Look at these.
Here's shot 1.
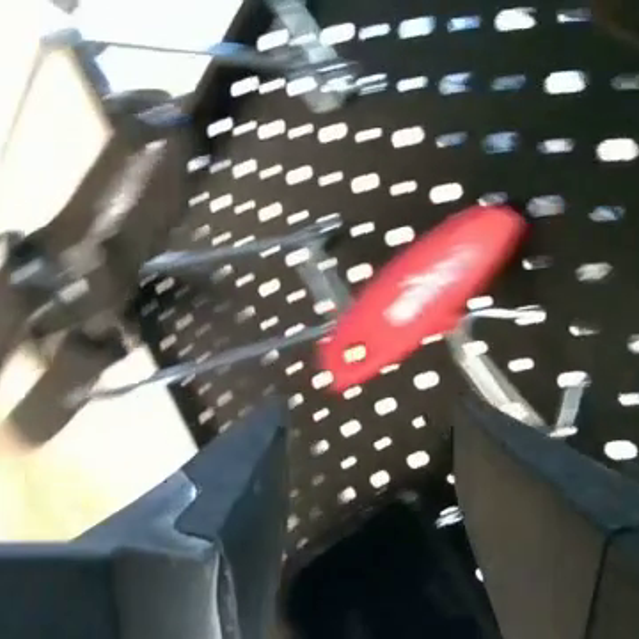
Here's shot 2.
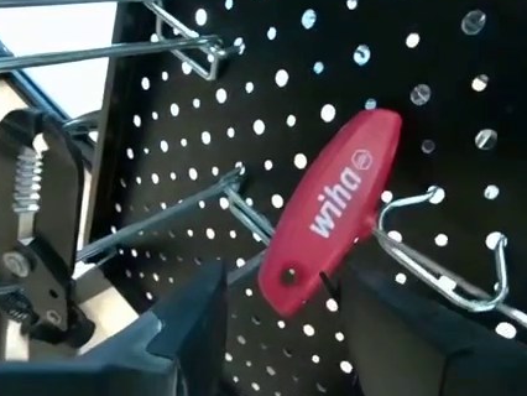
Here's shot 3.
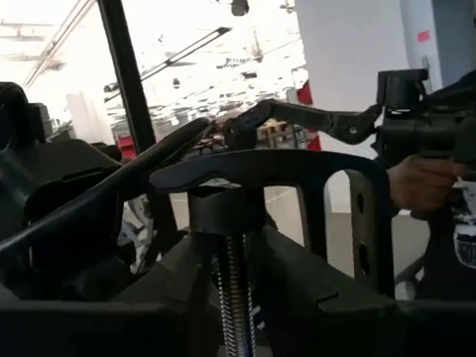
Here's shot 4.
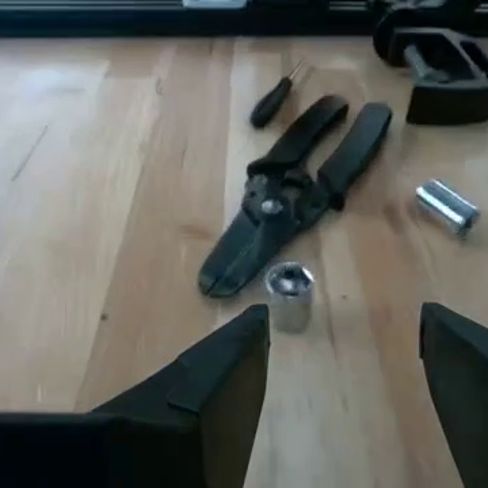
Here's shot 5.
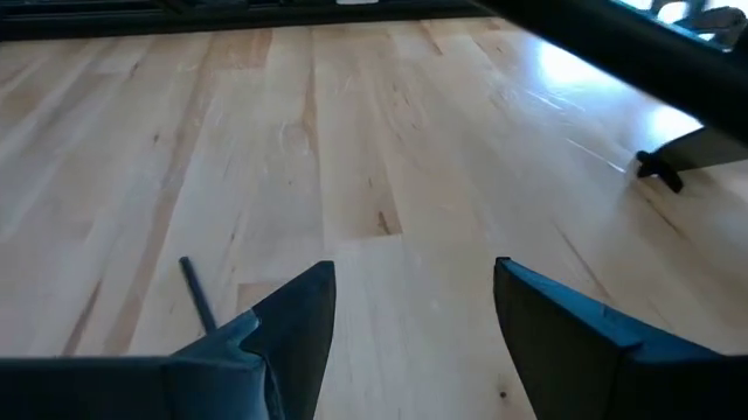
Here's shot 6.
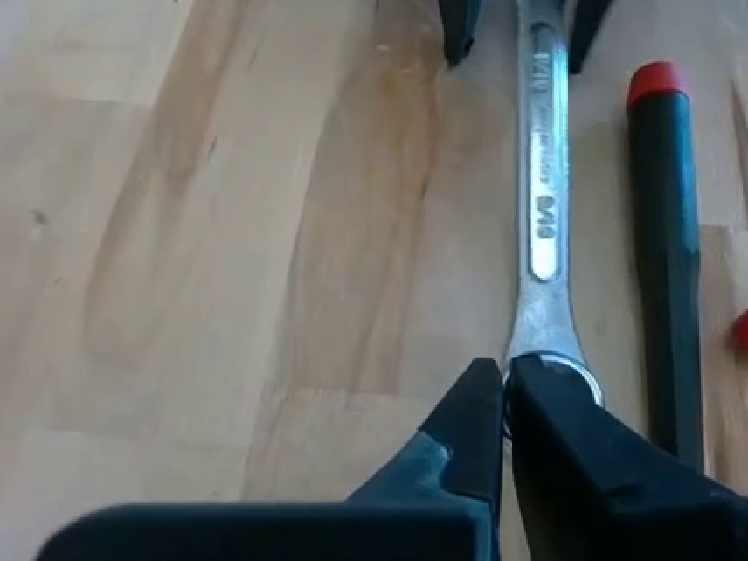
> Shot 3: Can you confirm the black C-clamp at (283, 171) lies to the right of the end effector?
yep
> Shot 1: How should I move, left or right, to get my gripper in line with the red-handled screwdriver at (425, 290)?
right
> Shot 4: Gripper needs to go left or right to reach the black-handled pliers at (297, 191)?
left
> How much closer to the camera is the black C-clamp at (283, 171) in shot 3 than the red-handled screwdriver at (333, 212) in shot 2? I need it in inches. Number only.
1.2
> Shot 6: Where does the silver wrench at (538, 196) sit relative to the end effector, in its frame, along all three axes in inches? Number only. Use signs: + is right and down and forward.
(0.3, -1.2, 1.1)
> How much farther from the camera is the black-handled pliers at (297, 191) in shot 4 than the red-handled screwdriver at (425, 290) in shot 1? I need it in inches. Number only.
1.1
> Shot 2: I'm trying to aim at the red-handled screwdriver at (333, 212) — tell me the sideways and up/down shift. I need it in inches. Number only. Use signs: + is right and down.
(0.6, -0.4)
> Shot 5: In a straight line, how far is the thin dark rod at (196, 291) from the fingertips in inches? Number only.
4.9
